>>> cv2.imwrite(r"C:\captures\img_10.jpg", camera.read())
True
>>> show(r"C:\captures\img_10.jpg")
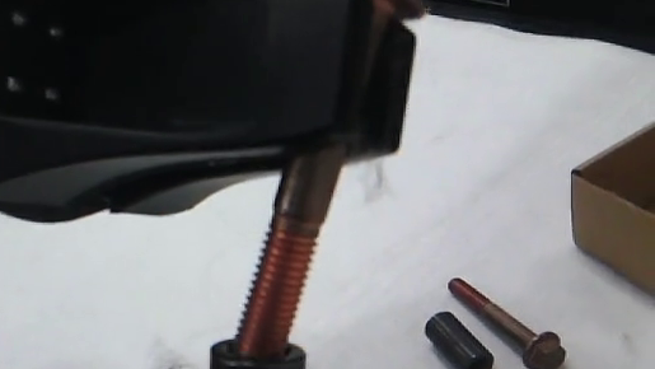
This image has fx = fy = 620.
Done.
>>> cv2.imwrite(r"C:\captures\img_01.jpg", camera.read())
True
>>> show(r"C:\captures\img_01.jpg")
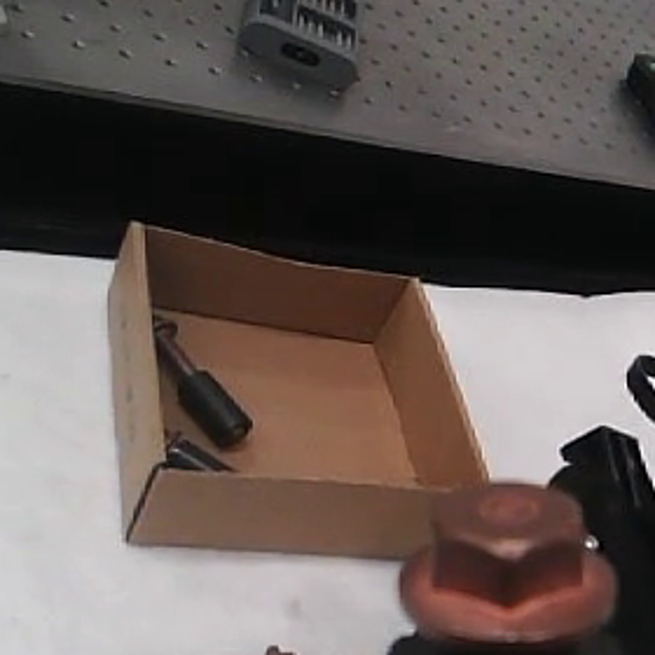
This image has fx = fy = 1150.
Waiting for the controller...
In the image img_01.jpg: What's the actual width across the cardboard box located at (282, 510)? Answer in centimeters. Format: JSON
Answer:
{"answer_cm": 15.6}
